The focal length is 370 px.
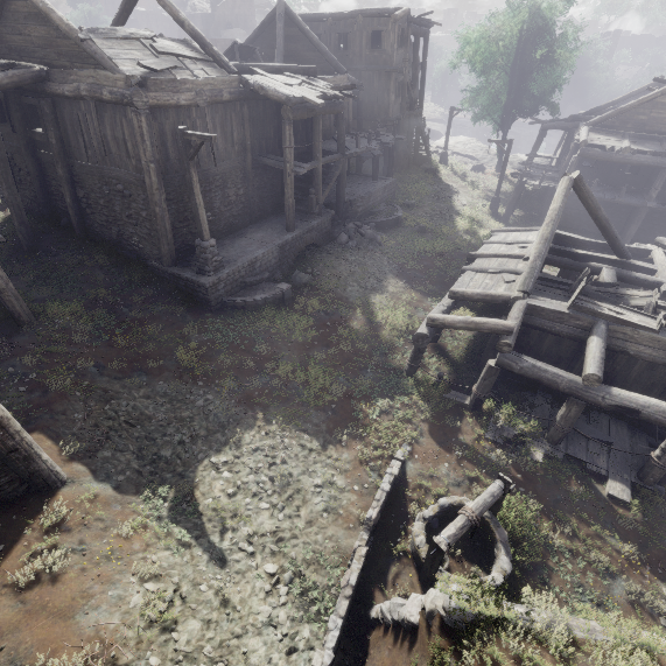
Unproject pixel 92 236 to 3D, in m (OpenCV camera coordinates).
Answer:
(-10.21, -4.13, 15.62)

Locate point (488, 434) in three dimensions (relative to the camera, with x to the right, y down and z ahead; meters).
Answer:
(4.59, 3.00, 11.20)

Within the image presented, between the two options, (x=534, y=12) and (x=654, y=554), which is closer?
(x=654, y=554)

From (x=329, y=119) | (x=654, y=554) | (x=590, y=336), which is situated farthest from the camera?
(x=329, y=119)

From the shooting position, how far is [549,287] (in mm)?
13320

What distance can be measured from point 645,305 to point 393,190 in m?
15.8

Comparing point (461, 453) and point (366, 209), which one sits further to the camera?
point (366, 209)

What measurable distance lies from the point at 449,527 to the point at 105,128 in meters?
15.4

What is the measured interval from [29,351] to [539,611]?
11.7 meters

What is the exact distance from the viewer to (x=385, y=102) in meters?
25.1

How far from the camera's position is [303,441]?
10.4 meters

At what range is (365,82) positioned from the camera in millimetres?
25043

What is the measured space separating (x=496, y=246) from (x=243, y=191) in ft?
39.1

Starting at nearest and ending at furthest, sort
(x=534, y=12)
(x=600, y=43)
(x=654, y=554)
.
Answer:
1. (x=654, y=554)
2. (x=534, y=12)
3. (x=600, y=43)

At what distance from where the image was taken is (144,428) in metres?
9.58

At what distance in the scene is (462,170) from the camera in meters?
34.8

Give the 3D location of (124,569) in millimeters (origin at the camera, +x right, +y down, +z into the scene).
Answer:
(-3616, 4085, 6463)

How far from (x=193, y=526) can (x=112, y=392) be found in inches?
168

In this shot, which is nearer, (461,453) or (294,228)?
(461,453)

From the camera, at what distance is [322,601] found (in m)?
7.40

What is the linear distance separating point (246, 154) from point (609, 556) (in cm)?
1795

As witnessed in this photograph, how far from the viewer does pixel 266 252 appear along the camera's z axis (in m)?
15.3

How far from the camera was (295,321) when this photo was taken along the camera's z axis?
14.0 meters
